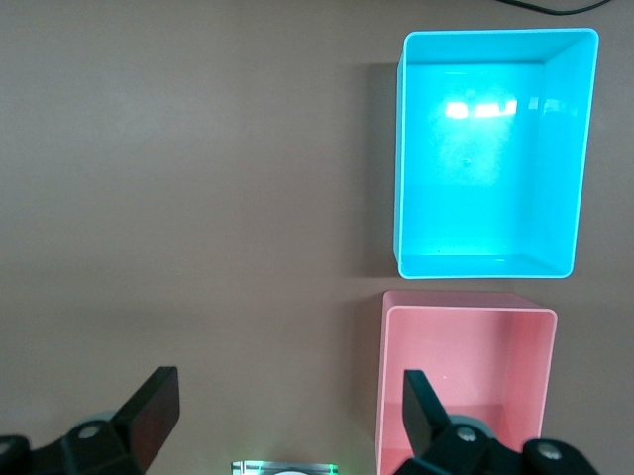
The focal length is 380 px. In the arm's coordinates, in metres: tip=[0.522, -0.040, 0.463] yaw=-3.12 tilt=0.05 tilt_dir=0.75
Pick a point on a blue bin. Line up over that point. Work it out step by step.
Blue bin: pixel (399, 159)
Where the gripper would land: (320, 233)
Gap right in the picture ≈ 0.114 m
Gap up in the picture ≈ 0.113 m
Picture right, in the arm's axes = (cos(yaw), sin(yaw)) = (cos(-3.12), sin(-3.12)) = (-1.000, -0.022)
Picture up, in the arm's axes = (-sin(yaw), cos(yaw)) = (0.022, -1.000)
Move = gap right × picture right + gap up × picture up = 0.114 × (-1.000, -0.022) + 0.113 × (0.022, -1.000) = (-0.112, -0.116) m
New position = tip + move = (0.522, -0.040) + (-0.112, -0.116) = (0.410, -0.156) m
Distance to move = √((-0.112)² + (-0.116)²) = 0.161 m
Lined up before the move (within 0.02 m)? 0.161 ≥ 0.02, so no
